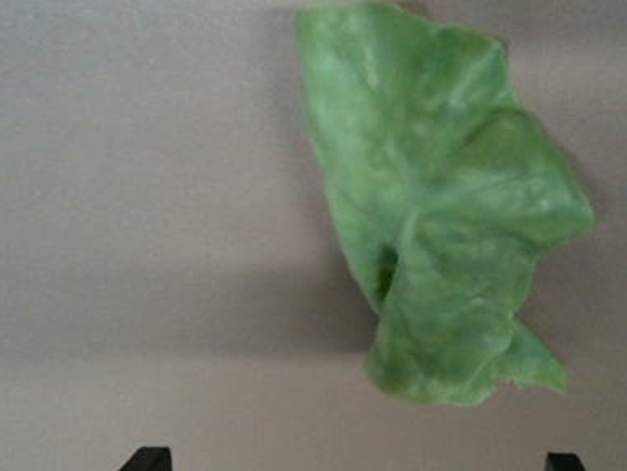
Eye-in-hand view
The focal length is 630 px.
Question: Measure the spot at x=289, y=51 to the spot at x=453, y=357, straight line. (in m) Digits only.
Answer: 0.103

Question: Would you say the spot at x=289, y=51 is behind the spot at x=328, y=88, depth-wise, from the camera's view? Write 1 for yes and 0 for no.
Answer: 1

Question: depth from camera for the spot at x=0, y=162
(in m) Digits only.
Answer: 0.214

